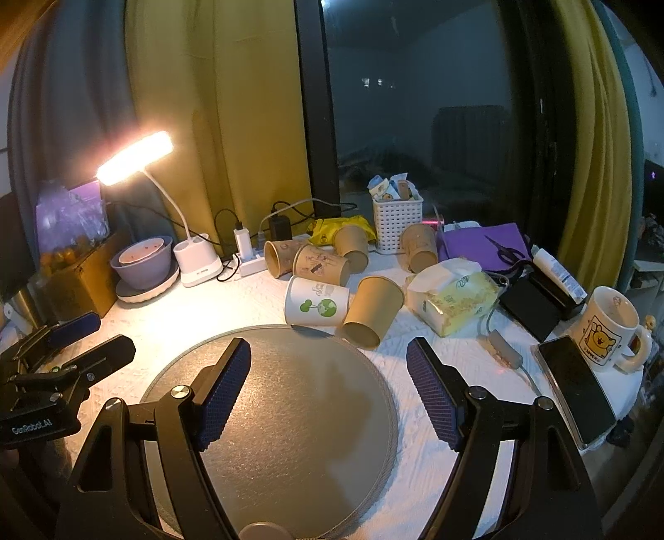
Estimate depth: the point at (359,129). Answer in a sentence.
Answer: Measured from the camera, the point at (359,129) is 57.6cm away.
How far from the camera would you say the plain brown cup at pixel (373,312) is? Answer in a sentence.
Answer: From the lens, the plain brown cup at pixel (373,312) is about 29.4cm away.
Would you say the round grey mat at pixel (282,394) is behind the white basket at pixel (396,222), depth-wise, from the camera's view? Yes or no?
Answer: No
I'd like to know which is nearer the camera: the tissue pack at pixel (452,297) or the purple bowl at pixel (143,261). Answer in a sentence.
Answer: Of the two, the tissue pack at pixel (452,297) and the purple bowl at pixel (143,261), the one nearest the camera is the tissue pack.
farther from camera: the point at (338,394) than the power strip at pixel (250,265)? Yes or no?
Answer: No
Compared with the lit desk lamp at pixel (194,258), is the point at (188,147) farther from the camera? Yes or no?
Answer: No
